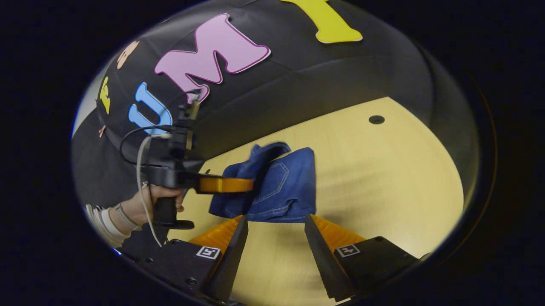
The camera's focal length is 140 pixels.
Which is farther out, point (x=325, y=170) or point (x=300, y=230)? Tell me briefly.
I think point (x=325, y=170).
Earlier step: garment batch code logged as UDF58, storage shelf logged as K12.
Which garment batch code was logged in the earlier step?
UDF58
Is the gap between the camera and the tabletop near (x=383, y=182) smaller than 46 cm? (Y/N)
Y
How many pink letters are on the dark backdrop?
There is one pink letter, an M.
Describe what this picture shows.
A fisheye view shows a folded piece of blue denim on a light wooden table, with orange-tipped grippers around it, a person's hand at the left and colourful letters on a dark backdrop behind.
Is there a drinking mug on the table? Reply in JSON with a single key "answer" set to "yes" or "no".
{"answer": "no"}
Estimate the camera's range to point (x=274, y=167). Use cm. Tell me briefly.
The camera is 37.8 cm from point (x=274, y=167).
